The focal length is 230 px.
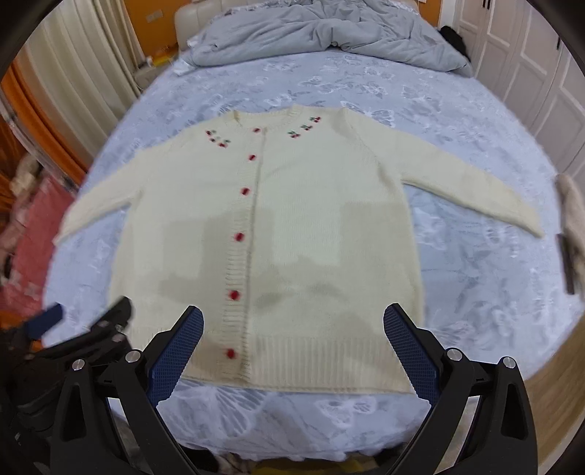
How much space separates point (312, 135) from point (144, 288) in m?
0.42

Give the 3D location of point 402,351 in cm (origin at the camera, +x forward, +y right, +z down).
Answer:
(8.7, 5.0, 4.8)

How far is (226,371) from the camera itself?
24.8cm

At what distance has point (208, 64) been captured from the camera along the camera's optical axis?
2.274 feet

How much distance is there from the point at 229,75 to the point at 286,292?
2.610 feet

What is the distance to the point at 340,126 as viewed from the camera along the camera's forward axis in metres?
0.43

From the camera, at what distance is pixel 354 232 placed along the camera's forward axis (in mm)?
320

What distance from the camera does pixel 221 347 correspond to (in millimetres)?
257

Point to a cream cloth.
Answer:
(573, 219)

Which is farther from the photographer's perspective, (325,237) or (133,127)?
(133,127)

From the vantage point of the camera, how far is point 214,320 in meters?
0.28

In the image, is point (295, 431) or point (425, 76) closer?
point (295, 431)

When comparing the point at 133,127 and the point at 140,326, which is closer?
the point at 140,326

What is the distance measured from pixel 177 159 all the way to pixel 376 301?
0.47m

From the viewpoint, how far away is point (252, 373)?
24.8 cm

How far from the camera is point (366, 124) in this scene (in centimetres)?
42.8

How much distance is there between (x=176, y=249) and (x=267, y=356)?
215mm

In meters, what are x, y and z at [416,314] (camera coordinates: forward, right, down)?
(0.260, 0.163, 0.091)
